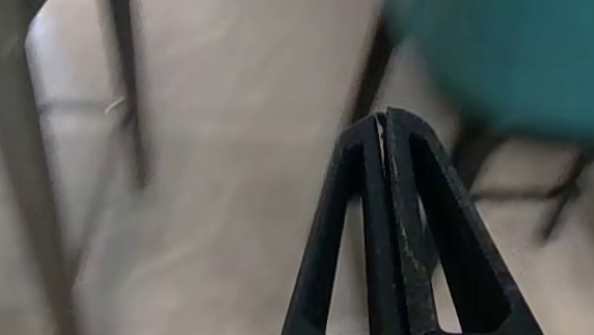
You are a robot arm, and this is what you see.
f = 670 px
From where the camera sits, does the spot at [63, 313] lie nearer than the spot at [143, 171]?
Yes.

Could you estimate how far the spot at [228, 229] is from the camera? Roughly is fine.
114 centimeters.

Tell me which of the spot at [140, 132] and the spot at [269, 58] sits nearer to the lens.
The spot at [140, 132].

dist the spot at [152, 212] to the spot at [63, 313]? Roughly is fine.
42 centimeters.

Estimate how far from the lens the spot at [152, 212] is. Roughly is fine.
116 centimeters.

dist the spot at [211, 136] to the spot at [228, 229]? Roughly is fine.
25 centimeters.

Report the point-to-point distance between the spot at [143, 171] and the spot at [140, 132]. Roughly is fine.
9 centimeters.

